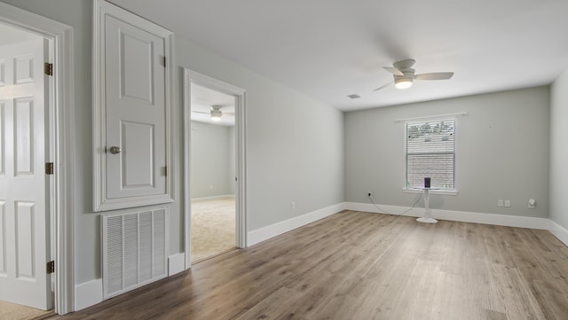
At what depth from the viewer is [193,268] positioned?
3.06m

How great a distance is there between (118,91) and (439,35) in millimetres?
3214

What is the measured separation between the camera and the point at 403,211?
611 cm

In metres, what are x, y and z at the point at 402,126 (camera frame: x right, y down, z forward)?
(2.64, -0.75, 6.18)

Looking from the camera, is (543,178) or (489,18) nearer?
(489,18)

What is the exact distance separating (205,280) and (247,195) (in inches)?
51.9

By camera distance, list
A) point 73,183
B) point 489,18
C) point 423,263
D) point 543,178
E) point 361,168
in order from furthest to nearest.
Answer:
point 361,168 > point 543,178 > point 423,263 > point 489,18 > point 73,183

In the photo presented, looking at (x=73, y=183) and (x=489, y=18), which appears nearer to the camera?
(x=73, y=183)

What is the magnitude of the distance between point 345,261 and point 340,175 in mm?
3616

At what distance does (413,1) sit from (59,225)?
3.33 metres

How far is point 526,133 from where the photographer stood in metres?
4.96

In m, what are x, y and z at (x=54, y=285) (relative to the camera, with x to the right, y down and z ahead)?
(-1.77, 0.97, 2.14)

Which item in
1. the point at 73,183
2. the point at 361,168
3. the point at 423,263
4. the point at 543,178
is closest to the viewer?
the point at 73,183

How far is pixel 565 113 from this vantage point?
3.93 meters

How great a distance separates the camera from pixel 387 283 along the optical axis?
266 cm

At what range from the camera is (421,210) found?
5.89 m

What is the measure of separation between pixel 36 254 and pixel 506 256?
4.85 m

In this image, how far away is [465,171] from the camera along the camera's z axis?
5.48 m

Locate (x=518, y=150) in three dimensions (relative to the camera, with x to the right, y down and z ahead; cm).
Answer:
(425, -18, 503)

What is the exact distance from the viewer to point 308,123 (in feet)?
17.8

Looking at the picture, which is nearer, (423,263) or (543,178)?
(423,263)

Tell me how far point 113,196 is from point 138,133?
61 centimetres

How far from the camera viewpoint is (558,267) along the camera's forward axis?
120 inches
